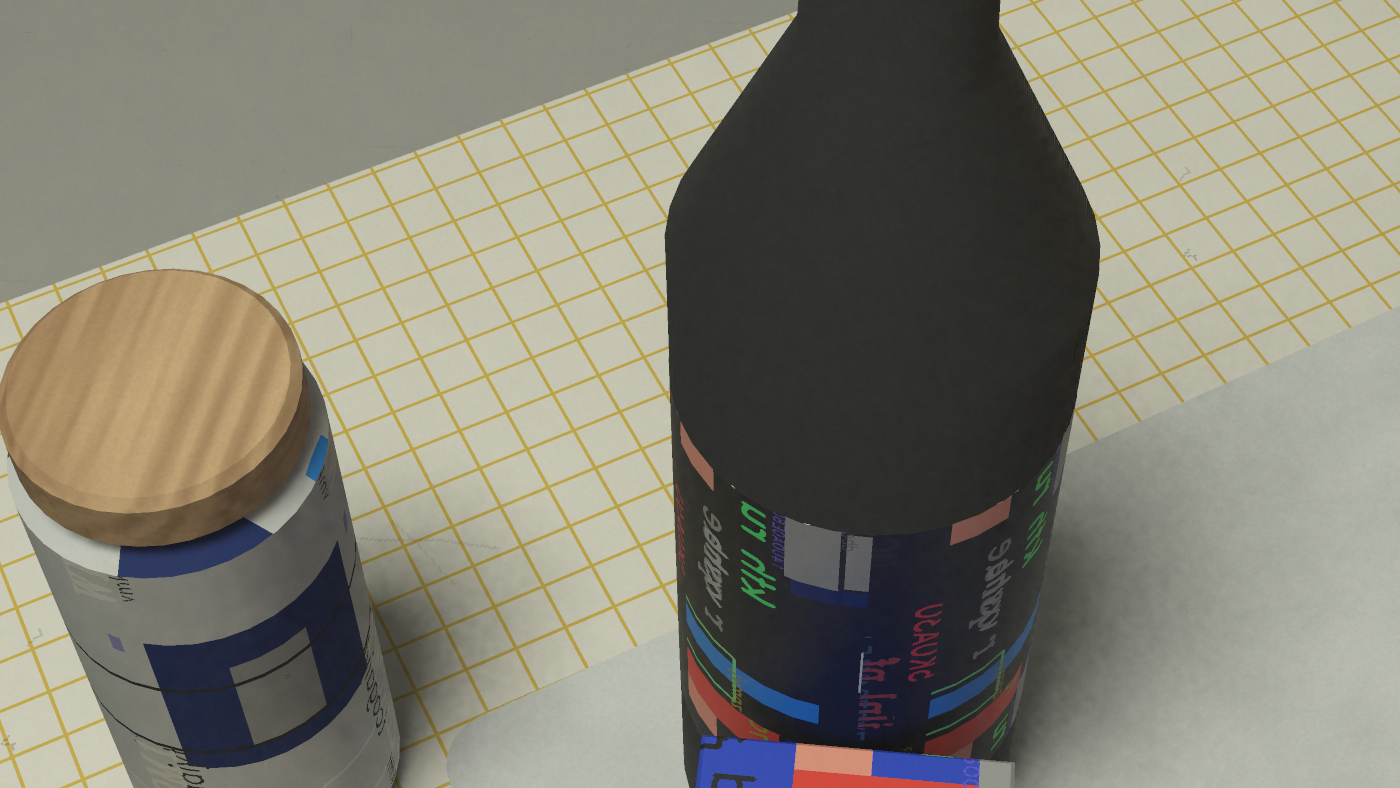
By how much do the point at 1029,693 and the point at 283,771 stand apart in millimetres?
179

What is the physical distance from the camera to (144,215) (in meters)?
1.90

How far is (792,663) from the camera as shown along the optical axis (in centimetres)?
48.7

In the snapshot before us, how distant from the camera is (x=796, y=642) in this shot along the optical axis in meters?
0.48

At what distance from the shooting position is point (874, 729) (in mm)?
503

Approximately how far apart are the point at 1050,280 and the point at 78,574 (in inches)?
7.44

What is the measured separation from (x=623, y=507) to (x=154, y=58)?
1.46 m

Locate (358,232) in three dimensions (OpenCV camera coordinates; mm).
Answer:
(-93, -44, 683)

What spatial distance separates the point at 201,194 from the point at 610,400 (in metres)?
1.32

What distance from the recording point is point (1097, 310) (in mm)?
664

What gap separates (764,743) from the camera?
1.664 ft

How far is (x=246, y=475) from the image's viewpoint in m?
0.45

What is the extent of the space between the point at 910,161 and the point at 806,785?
15.9 cm

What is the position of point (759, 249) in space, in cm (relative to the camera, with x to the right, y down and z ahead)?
(1.0, -2.4, 41.0)

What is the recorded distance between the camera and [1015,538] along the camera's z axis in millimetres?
465

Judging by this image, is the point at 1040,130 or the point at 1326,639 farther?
the point at 1326,639

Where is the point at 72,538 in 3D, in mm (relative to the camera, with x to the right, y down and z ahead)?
(-116, 27, 464)

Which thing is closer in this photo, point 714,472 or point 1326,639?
point 714,472

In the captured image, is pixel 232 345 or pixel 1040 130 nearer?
pixel 1040 130

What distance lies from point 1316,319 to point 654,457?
0.589 feet

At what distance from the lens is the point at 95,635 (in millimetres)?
488

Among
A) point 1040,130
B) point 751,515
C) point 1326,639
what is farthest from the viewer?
point 1326,639

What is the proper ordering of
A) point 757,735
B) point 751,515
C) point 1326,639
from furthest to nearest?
point 1326,639 → point 757,735 → point 751,515
